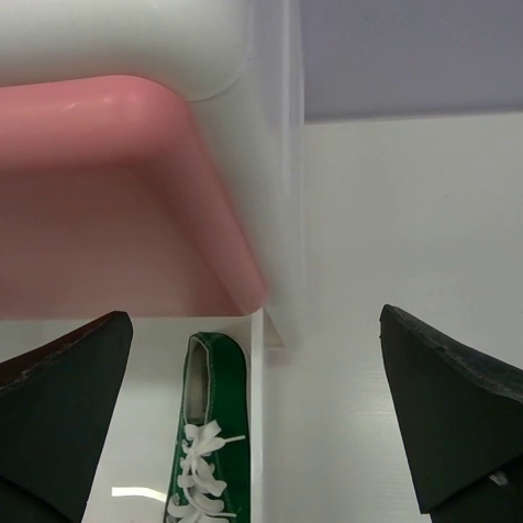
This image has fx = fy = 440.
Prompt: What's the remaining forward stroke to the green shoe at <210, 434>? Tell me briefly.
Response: Something like 4.2 cm.

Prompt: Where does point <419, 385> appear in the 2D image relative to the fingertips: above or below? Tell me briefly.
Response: Point <419, 385> appears below the fingertips in the 2D image.

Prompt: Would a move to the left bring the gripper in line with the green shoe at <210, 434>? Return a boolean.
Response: True

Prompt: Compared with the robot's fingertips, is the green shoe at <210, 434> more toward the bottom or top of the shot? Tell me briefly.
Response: The green shoe at <210, 434> is nearer the bottom of the shot than the robot's fingertips.

